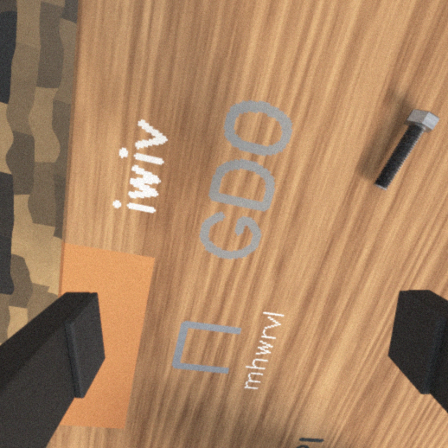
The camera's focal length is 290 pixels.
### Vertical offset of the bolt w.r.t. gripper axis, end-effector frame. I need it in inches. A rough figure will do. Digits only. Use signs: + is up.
2

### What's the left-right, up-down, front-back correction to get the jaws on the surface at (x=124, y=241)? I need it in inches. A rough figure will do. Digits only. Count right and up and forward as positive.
-2, 1, 1

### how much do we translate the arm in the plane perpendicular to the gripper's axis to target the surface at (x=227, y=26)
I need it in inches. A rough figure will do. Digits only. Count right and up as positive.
0, 4

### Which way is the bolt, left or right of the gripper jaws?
right

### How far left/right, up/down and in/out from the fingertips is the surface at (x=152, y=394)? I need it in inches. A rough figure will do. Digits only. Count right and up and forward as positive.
-2, -3, 2

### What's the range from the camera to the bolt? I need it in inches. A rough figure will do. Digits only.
4

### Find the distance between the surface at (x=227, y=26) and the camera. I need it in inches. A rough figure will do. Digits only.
4

